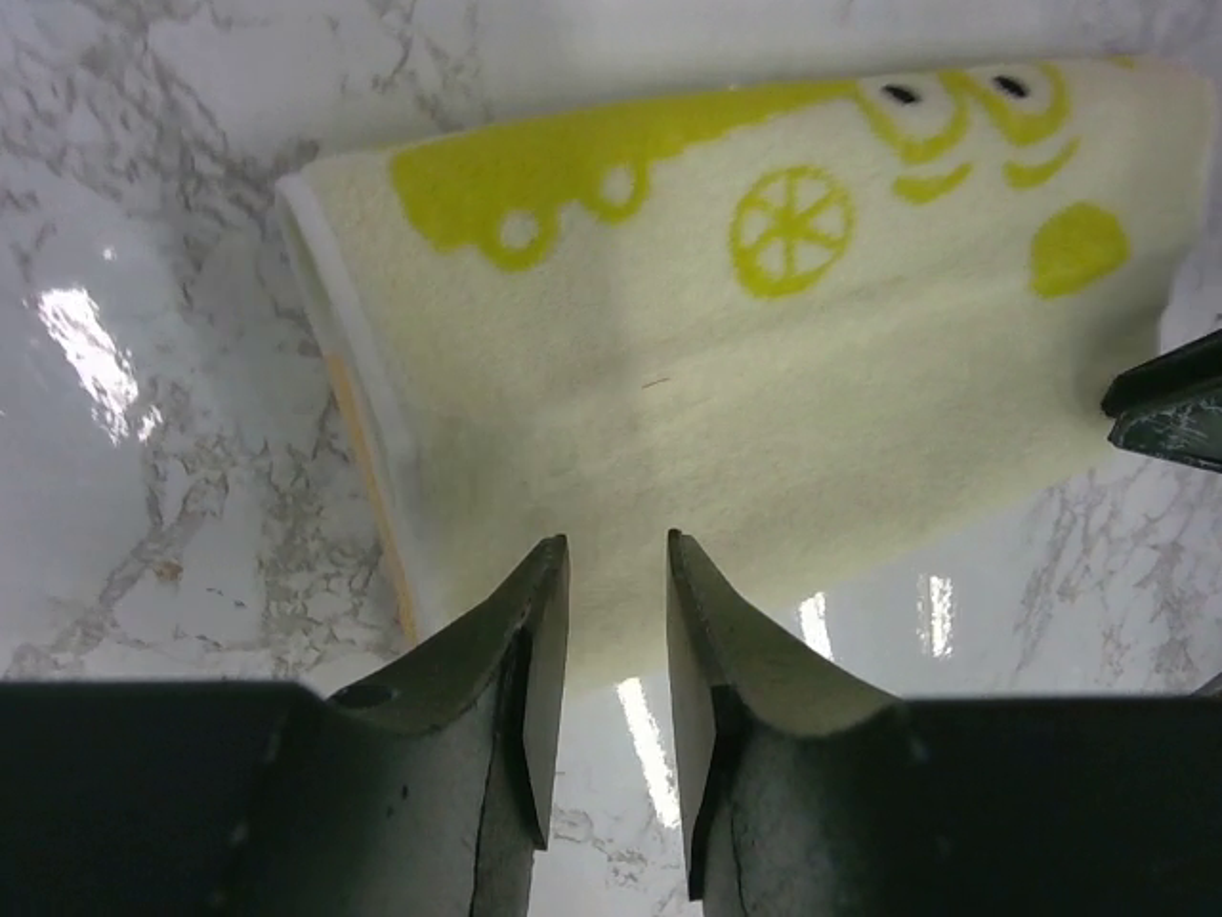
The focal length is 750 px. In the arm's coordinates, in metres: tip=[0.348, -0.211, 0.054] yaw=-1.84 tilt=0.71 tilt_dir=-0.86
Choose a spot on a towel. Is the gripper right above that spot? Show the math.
Towel: pixel (795, 323)
Spot straight below the gripper: (568, 514)
Gap right in the image ≈ 0.057 m
Gap up in the image ≈ 0.041 m
Image right, in the arm's axes = (cos(yaw), sin(yaw)) = (cos(-1.84), sin(-1.84)) = (-0.266, -0.964)
Image up, in the arm's axes = (-sin(yaw), cos(yaw)) = (0.964, -0.266)
Move = gap right · image right + gap up · image up = 0.057 · (-0.266, -0.964) + 0.041 · (0.964, -0.266) = (0.024, -0.066) m
Target = tip + move = (0.348, -0.211) + (0.024, -0.066) = (0.372, -0.277) m
Distance to move = √(0.024² + (-0.066)²) = 0.070 m
Lined up (within 0.02 m)? 0.070 ≥ 0.02, so no
